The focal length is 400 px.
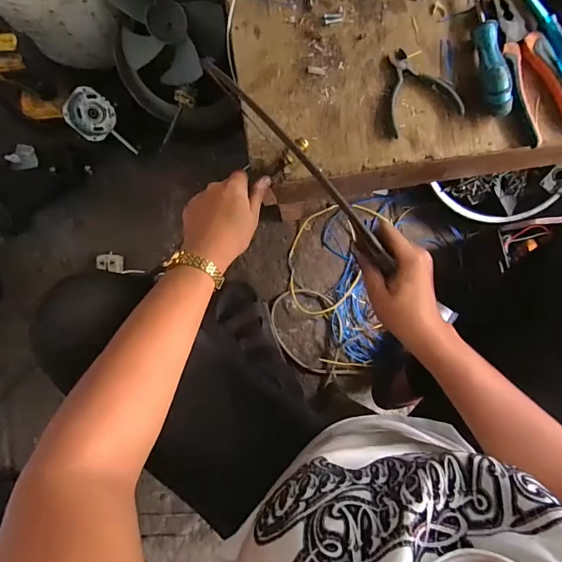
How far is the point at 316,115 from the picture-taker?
0.47 meters

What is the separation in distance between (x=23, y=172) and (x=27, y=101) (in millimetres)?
146

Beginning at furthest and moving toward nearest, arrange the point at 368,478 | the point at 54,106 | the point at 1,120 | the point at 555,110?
the point at 1,120, the point at 54,106, the point at 555,110, the point at 368,478

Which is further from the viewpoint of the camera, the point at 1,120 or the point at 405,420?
the point at 1,120

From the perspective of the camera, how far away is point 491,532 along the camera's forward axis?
0.781 feet

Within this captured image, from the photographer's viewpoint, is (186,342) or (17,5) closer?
(186,342)

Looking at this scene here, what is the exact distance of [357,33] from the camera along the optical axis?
47.1 centimetres

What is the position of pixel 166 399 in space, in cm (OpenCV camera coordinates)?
(-9.6, 10.1, 35.0)

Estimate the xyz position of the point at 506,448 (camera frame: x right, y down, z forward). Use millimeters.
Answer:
(207, 153, 361)

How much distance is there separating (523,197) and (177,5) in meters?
0.69

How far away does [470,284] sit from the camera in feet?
2.48

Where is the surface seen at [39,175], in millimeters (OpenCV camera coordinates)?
(-457, -204, 767)

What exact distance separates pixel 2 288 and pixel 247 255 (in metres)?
0.49

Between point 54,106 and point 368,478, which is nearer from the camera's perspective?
point 368,478

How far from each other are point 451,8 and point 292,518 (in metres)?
0.57

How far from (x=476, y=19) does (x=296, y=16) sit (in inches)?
8.73

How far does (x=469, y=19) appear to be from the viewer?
1.522 feet

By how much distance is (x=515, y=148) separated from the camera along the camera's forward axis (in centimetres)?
46.0

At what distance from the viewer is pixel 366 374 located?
2.551ft

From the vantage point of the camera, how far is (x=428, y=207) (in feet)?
2.58

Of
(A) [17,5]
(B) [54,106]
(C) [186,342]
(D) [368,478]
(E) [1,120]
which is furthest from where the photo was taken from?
(E) [1,120]

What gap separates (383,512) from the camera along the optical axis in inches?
9.73

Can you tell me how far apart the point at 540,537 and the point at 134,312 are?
0.33 m
